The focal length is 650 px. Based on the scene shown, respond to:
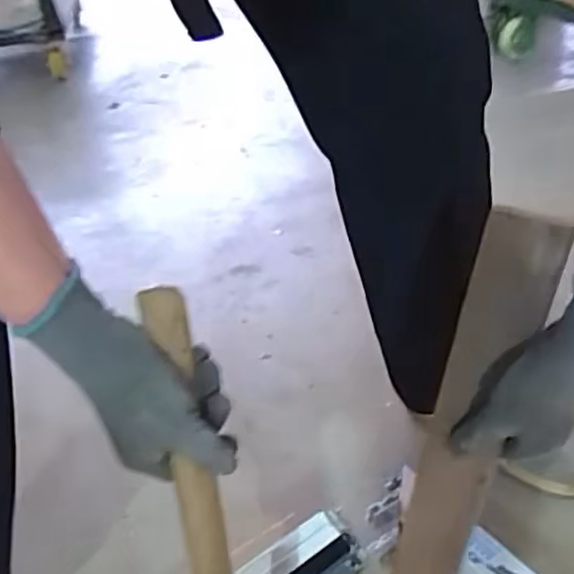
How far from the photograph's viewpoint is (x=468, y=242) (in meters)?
0.645

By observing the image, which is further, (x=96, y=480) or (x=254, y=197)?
(x=254, y=197)

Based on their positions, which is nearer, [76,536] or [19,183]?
[19,183]

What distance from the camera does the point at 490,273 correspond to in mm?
482

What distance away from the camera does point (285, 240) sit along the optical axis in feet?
4.563

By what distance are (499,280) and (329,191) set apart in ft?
3.411

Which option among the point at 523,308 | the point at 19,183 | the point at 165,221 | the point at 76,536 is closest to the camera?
the point at 19,183

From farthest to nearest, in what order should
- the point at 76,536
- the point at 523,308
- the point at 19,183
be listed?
1. the point at 76,536
2. the point at 523,308
3. the point at 19,183

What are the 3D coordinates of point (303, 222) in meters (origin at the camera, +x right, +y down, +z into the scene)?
(0.036, -0.122, 1.434)

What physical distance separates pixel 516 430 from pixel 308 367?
1.921 ft

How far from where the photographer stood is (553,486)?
770mm

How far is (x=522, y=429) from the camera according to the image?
18.47 inches

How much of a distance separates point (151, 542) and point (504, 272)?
51.4 centimetres

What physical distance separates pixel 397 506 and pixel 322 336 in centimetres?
44.6

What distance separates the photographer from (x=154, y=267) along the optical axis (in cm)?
140.6

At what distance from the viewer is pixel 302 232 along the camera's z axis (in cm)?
140.0

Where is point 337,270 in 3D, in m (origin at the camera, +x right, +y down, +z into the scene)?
(0.097, -0.021, 1.260)

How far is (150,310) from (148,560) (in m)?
0.398

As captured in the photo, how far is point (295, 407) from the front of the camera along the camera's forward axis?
3.184 feet

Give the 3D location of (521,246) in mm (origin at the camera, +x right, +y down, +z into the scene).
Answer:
(164, -25, 469)

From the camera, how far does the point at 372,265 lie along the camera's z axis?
0.688 metres

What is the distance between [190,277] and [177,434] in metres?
0.927

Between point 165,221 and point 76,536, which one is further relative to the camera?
point 165,221
